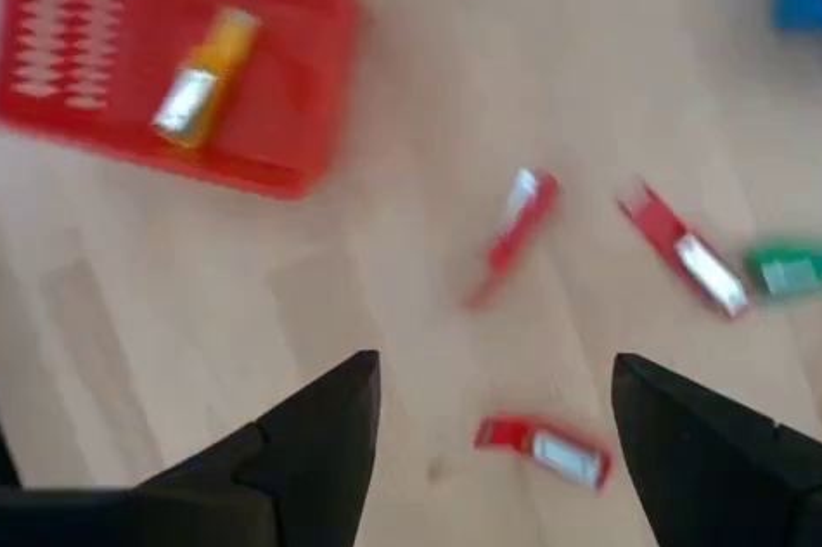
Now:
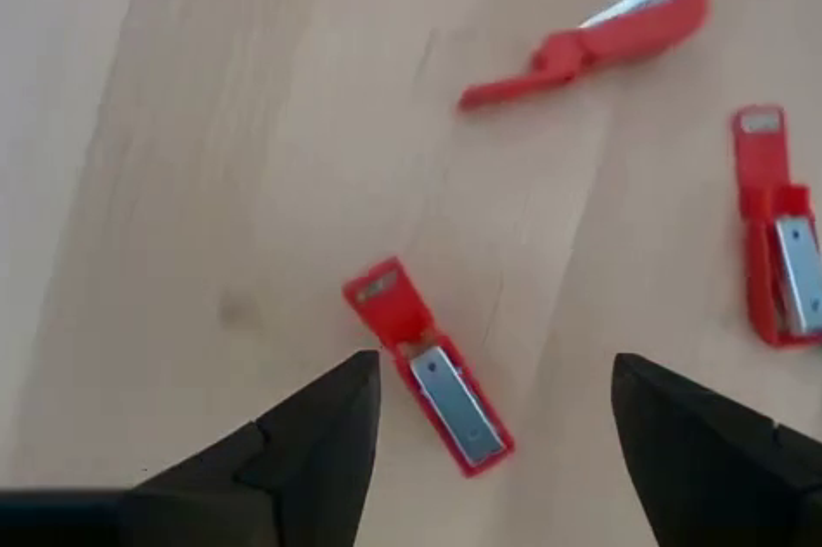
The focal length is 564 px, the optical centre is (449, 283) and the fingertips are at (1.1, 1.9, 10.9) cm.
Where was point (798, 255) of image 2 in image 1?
[703, 263]
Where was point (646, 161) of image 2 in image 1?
[588, 267]
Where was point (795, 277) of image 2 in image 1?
[709, 277]
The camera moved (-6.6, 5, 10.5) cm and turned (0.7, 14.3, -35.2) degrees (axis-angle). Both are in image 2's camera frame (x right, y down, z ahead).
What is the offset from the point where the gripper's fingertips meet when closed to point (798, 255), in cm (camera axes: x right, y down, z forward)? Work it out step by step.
Same point in image 1: (703, 263)
Lens distortion: small
With the camera's turn undone = (703, 263) rotated by (-0.7, -14.3, 35.2) degrees = (522, 370)
Shift in x = 522 − 798 = -276 px
Pixels from centre = 522 − 449 = 73 px
Depth = (focal length × move right − pixels from centre × move ahead) ÷ shift = (564 × (-6.6) − 73 × 10.5) ÷ (-276) = (-3722.4 − 766.5) ÷ (-276) = -4488.9 ÷ (-276) = 16.3 cm
Right of the camera = (x − centre x) × depth ÷ focal length = (798 − 449) × 16.3 ÷ 564 = 10.1 cm
Down from the camera = (y − centre y) × depth ÷ focal length = (255 − 283) × 16.3 ÷ 564 = -0.8 cm
From the fingertips = (right, down, depth) − fingertips = (10.1, -0.8, 16.3) − (1.1, 1.9, 10.9) = (9.0, -2.7, 5.4) cm
Between the fingers? no
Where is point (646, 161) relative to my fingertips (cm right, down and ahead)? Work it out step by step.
Same point in image 1: (588, 267)
Lens distortion: small
With the camera's turn undone = (588, 267) rotated by (-0.7, -14.3, 35.2) degrees = (435, 313)
Shift in x = 435 − 646 = -211 px
Pixels from centre = 435 − 449 = -14 px
Depth = (focal length × move right − pixels from centre × move ahead) ÷ shift = (564 × (-6.6) − (-14) × 10.5) ÷ (-211) = (-3722.4 − (-147)) ÷ (-211) = -3575.4 ÷ (-211) = 16.9 cm
Right of the camera = (x − centre x) × depth ÷ focal length = (646 − 449) × 16.9 ÷ 564 = 5.9 cm
Down from the camera = (y − centre y) × depth ÷ focal length = (161 − 283) × 16.9 ÷ 564 = -3.7 cm
From the fingertips = (right, down, depth) − fingertips = (5.9, -3.7, 16.9) − (1.1, 1.9, 10.9) = (4.8, -5.6, 6.0) cm
Between the fingers? no
